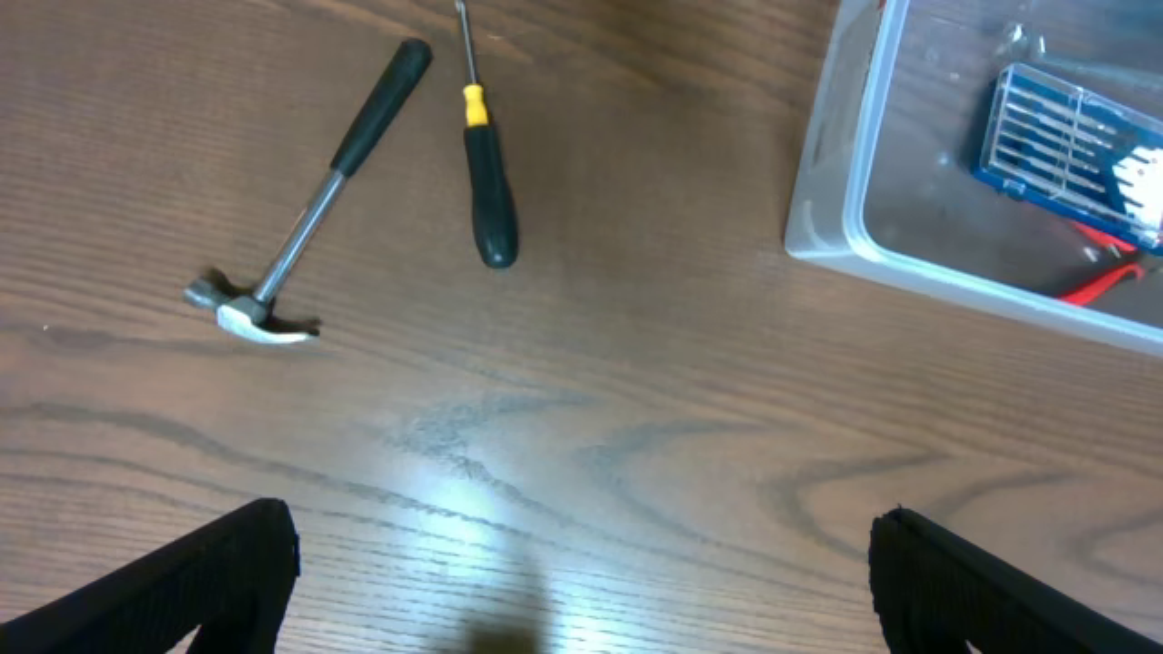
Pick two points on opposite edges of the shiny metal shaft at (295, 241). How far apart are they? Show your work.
True span ≈ 8.1 cm
Endpoints: (259, 300), (340, 172)
Span in the image = sqrt((340 - 259)^2 + (300 - 172)^2) = 151 px
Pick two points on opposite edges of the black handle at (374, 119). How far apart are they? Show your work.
True span ≈ 8.4 cm
Endpoints: (341, 174), (422, 42)
Span in the image = sqrt((422 - 341)^2 + (174 - 42)^2) = 155 px
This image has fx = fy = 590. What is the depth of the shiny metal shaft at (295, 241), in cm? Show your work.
Depth = focal length * true span / span in the image = 590 * 8.1 / 151 = 31.6 cm
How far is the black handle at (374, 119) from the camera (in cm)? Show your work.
Depth = focal length * true span / span in the image = 590 * 8.4 / 155 = 32.0 cm
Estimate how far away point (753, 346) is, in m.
0.343
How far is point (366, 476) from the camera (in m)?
0.325
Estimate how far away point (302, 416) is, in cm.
32.2
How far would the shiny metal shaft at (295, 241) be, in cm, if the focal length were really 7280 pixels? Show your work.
Depth = focal length * true span / span in the image = 7280 * 8.1 / 151 = 390.5 cm
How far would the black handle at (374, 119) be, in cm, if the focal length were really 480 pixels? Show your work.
Depth = focal length * true span / span in the image = 480 * 8.4 / 155 = 26.0 cm
